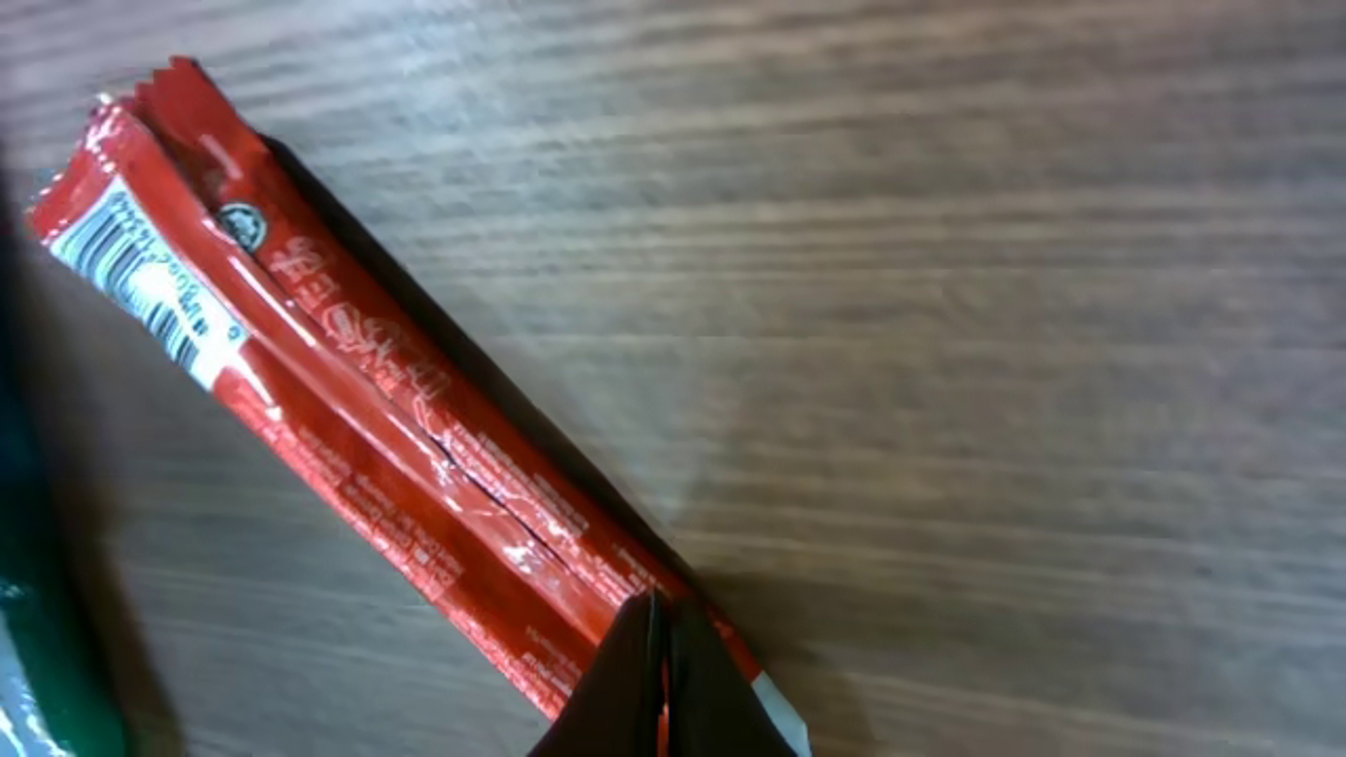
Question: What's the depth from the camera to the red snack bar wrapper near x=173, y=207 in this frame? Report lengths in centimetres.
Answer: approx. 9.3 cm

